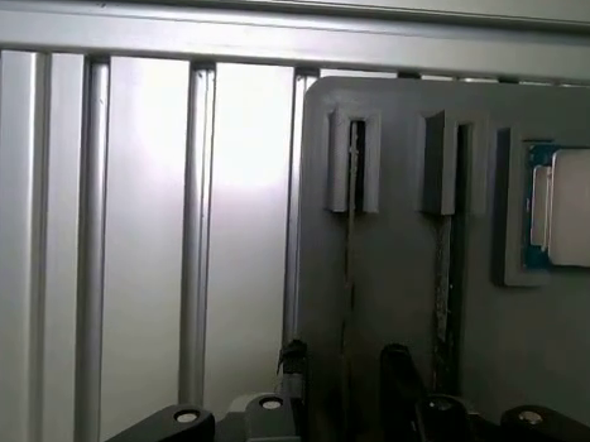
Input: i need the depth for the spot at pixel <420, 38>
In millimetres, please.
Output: 189 millimetres from the camera.
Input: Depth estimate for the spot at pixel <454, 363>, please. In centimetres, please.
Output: About 17.7 centimetres from the camera.
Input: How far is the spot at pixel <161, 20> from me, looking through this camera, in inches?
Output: Approximately 7.3 inches.
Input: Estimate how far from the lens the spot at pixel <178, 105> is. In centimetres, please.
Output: Roughly 18.8 centimetres from the viewpoint.
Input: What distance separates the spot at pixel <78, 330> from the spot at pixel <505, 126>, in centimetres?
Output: Around 17.8 centimetres.
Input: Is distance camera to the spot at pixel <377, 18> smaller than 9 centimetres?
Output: no
